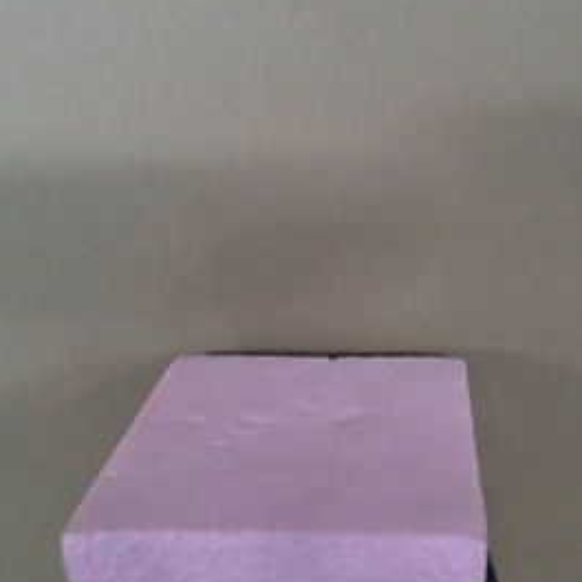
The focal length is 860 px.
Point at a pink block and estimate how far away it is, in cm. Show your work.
Position in the image: (274, 550)
Edges: (71, 580), (481, 580)
Size in pixels = 481 - 71 = 410 px
Physical size ≈ 5.8 cm
Distance = focal length × physical size / size in pixels = 860 × 5.8 / 410 = 12.2 cm
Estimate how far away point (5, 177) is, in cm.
17.0
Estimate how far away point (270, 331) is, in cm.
17.9
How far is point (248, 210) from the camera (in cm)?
17.0
